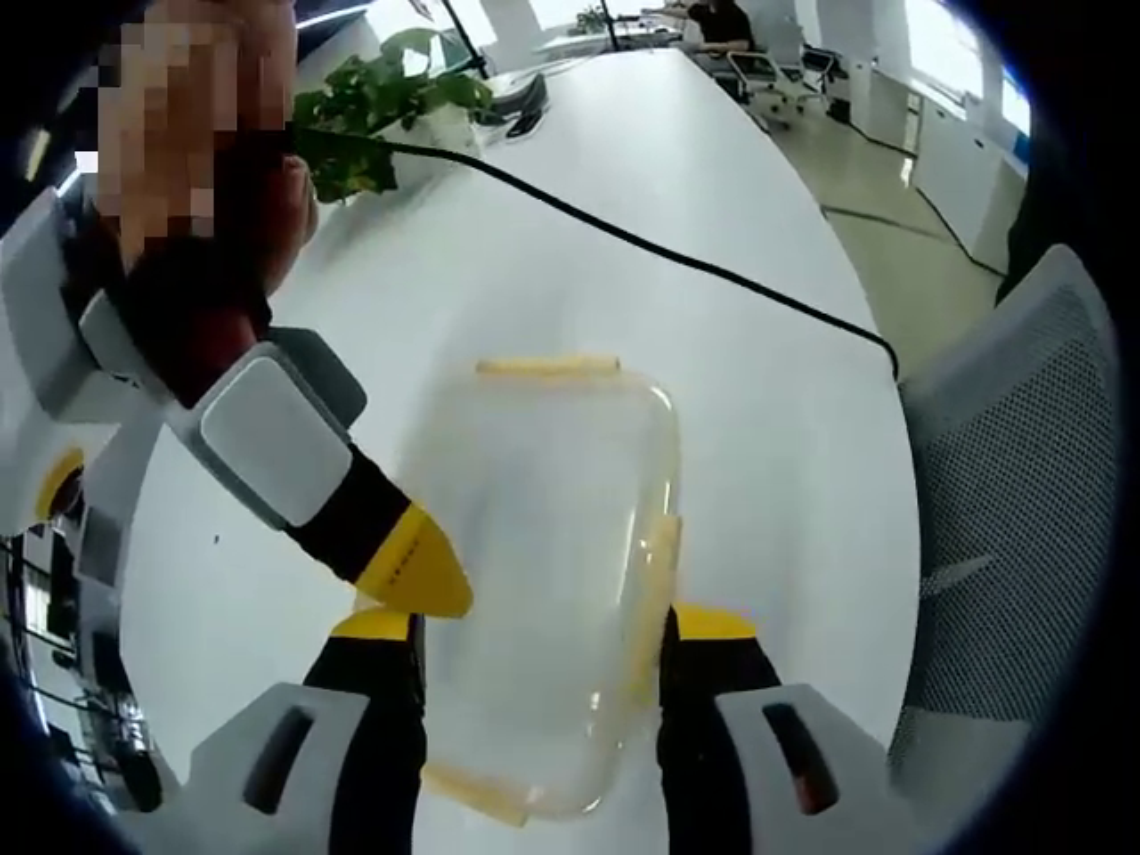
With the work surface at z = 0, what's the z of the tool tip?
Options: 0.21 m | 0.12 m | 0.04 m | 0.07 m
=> 0.07 m
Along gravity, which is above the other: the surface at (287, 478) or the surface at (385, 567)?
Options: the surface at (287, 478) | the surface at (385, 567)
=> the surface at (287, 478)
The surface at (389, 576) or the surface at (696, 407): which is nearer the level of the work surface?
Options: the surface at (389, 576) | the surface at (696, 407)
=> the surface at (696, 407)
